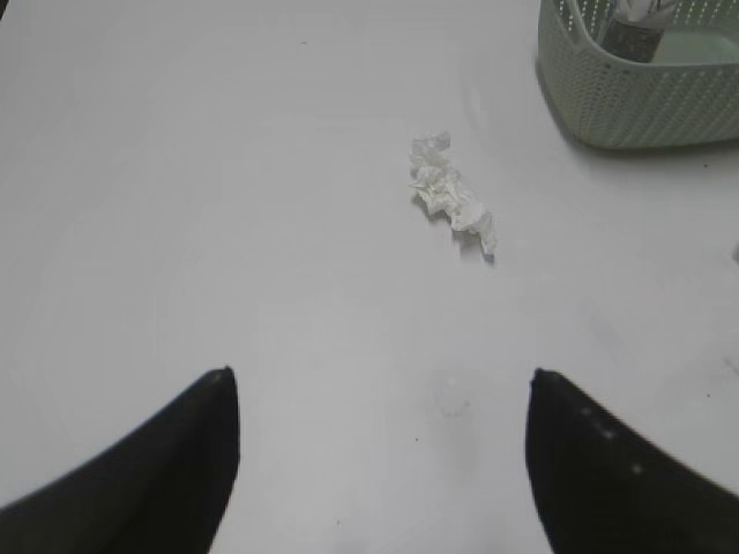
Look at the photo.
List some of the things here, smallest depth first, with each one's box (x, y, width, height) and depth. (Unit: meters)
1. green plastic basket: [538, 0, 201, 149], 0.365 m
2. black and white object: [600, 0, 77, 62], 0.379 m
3. crumpled white tissue: [410, 132, 87, 124], 0.391 m

